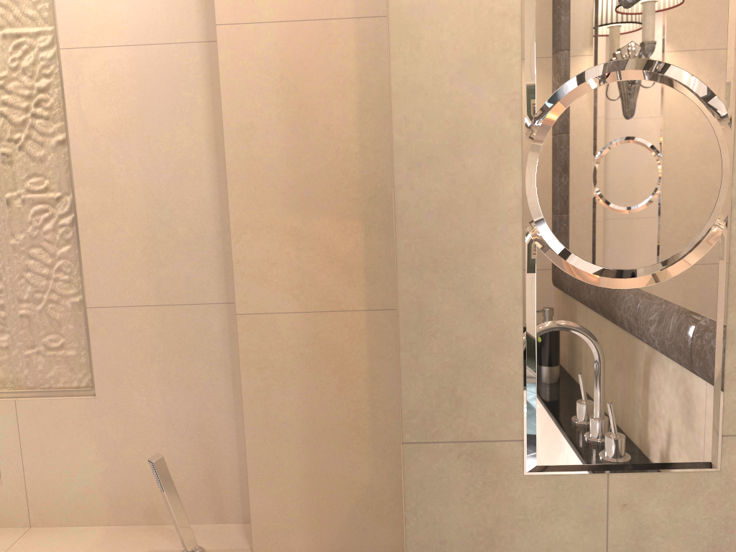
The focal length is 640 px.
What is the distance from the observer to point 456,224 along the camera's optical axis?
2.19ft

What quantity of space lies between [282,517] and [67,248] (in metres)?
0.87

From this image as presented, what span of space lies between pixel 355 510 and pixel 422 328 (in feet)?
3.25

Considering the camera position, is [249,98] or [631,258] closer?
[631,258]

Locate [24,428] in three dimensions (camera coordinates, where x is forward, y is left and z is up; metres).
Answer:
(1.69, 0.91, -0.40)

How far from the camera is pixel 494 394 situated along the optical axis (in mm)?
692

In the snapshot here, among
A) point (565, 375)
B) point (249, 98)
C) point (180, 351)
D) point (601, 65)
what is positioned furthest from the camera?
point (180, 351)

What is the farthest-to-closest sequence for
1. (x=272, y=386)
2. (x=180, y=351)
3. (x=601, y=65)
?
(x=180, y=351)
(x=272, y=386)
(x=601, y=65)

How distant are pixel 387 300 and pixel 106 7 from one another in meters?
0.97

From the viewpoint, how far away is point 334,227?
4.70 ft

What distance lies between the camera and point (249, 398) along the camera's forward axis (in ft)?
4.92

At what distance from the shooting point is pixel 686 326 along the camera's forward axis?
0.67 metres

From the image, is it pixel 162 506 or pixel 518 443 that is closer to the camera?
pixel 518 443

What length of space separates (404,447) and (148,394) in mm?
1146

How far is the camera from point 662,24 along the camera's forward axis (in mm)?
627

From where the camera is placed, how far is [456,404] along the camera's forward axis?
2.28 feet

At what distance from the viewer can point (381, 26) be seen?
1368 millimetres

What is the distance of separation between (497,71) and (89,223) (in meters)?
1.27

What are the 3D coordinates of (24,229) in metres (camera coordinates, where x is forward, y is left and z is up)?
(1.64, 0.88, 0.12)

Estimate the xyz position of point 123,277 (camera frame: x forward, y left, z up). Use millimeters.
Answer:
(1621, 621, -5)

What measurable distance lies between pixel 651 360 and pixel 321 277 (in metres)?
0.88

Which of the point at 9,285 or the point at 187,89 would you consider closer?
the point at 187,89

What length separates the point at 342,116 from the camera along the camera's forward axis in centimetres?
140
